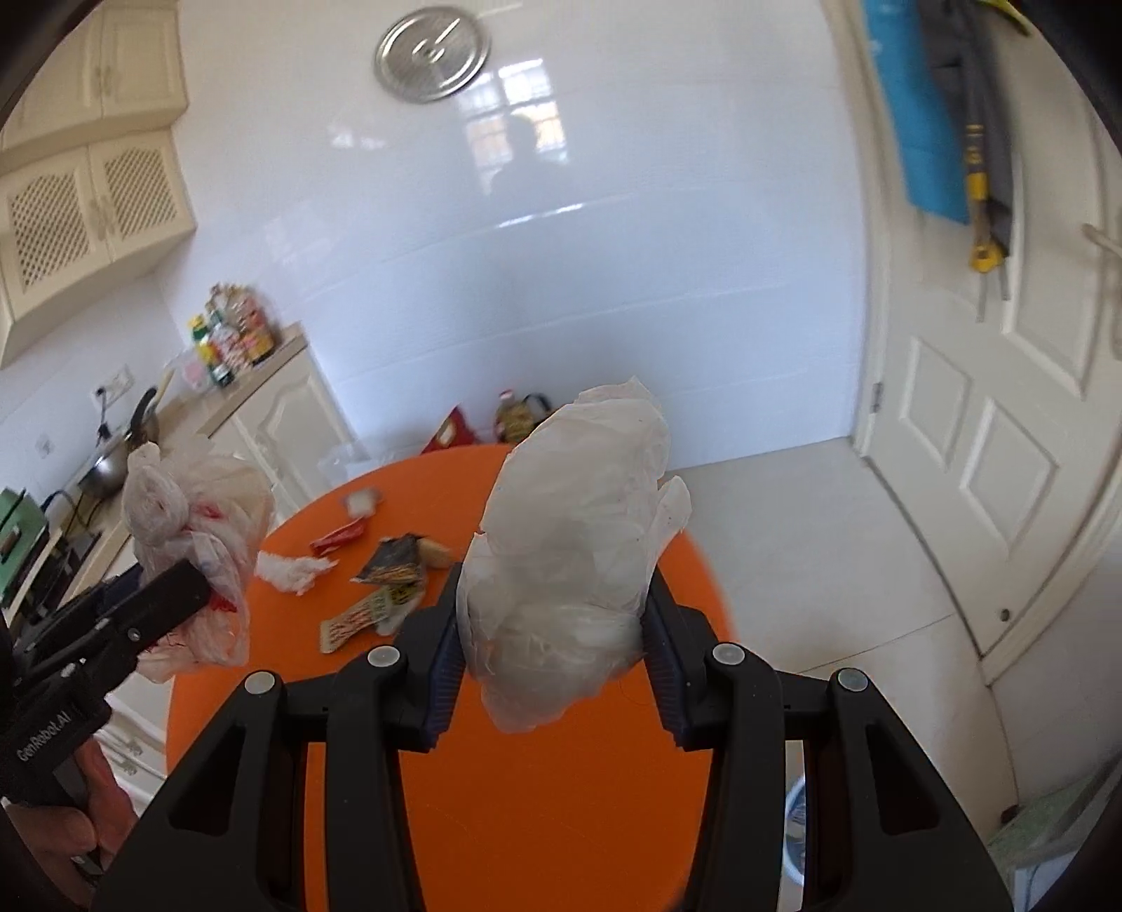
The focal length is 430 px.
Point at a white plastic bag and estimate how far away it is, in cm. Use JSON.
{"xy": [578, 524], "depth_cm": 8.9}
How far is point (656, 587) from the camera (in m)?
0.097
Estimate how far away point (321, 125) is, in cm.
79.4
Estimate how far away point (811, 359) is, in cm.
118.2
